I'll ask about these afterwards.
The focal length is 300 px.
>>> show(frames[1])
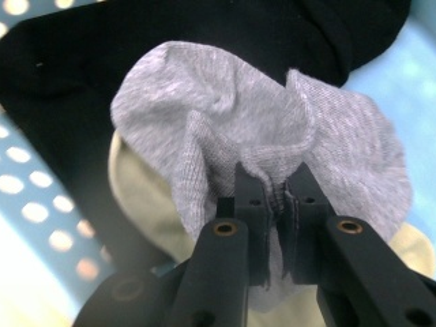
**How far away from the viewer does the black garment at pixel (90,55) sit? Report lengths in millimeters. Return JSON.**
{"result_mm": 169}

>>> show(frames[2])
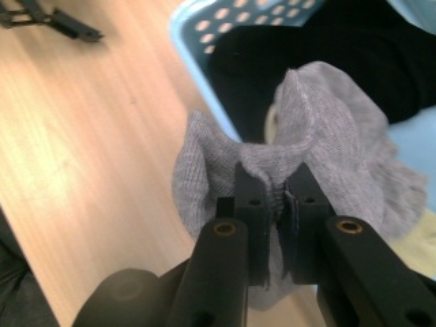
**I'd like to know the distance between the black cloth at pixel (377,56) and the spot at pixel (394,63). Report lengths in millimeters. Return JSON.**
{"result_mm": 14}

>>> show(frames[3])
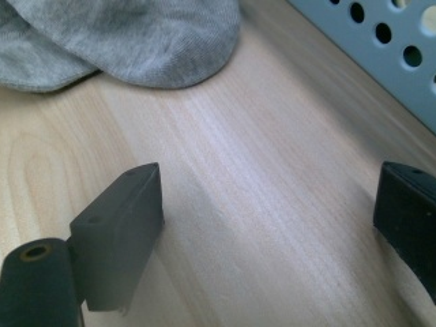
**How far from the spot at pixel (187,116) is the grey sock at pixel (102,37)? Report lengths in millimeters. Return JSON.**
{"result_mm": 55}

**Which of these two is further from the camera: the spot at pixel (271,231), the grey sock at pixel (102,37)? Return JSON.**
{"result": "grey sock at pixel (102,37)"}

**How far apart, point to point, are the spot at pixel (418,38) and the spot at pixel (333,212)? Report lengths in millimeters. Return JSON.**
{"result_mm": 68}

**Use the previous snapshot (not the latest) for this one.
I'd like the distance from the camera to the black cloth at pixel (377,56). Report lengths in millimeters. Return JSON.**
{"result_mm": 230}

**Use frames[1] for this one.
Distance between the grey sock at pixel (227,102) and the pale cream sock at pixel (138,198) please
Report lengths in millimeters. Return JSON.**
{"result_mm": 63}

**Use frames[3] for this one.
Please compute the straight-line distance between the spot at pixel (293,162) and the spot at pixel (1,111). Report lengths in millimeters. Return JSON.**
{"result_mm": 129}

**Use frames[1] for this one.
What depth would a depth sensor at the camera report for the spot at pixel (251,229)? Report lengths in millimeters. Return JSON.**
{"result_mm": 78}

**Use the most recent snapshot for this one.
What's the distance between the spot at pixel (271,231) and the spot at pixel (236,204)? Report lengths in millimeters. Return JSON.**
{"result_mm": 16}

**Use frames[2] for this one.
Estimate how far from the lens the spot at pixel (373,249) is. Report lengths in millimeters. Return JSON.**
{"result_mm": 59}

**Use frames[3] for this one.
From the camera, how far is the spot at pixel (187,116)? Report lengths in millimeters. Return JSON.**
{"result_mm": 128}

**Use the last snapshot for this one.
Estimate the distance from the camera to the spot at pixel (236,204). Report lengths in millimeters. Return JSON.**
{"result_mm": 107}

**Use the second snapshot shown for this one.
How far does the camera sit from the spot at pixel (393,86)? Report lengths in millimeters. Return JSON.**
{"result_mm": 222}

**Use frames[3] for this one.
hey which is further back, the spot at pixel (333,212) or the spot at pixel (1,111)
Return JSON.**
{"result": "spot at pixel (1,111)"}

